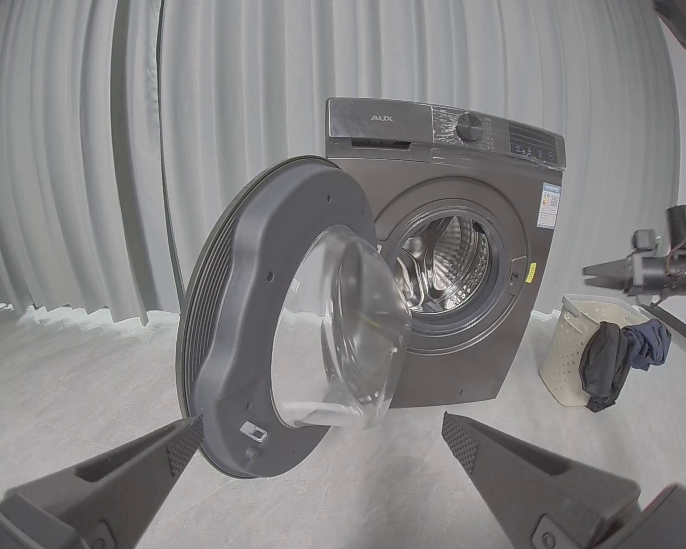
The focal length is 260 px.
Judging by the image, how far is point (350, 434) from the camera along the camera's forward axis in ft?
2.214

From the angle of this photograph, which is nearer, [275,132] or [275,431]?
[275,431]

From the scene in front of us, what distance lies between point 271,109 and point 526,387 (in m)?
1.491

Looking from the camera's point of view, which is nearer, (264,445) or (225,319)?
(225,319)

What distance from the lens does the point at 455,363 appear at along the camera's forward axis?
0.699m

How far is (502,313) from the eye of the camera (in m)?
0.651

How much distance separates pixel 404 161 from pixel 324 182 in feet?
1.003

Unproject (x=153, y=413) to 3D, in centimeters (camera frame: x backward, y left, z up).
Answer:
(-64.2, 61.9, -45.9)

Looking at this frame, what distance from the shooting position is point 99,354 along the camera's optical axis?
2.796ft

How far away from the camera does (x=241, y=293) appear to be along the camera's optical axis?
0.195 metres

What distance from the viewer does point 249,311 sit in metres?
0.195

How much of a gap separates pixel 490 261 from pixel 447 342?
24.4cm

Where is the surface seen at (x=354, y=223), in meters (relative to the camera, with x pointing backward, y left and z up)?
(-0.385, -0.018, 0.077)

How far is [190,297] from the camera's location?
18.1 centimetres

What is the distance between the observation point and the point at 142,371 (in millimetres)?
814

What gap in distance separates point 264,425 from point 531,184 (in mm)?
716

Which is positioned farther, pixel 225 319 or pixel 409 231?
pixel 409 231

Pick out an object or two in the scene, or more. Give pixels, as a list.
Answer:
- curtain (40, 159)
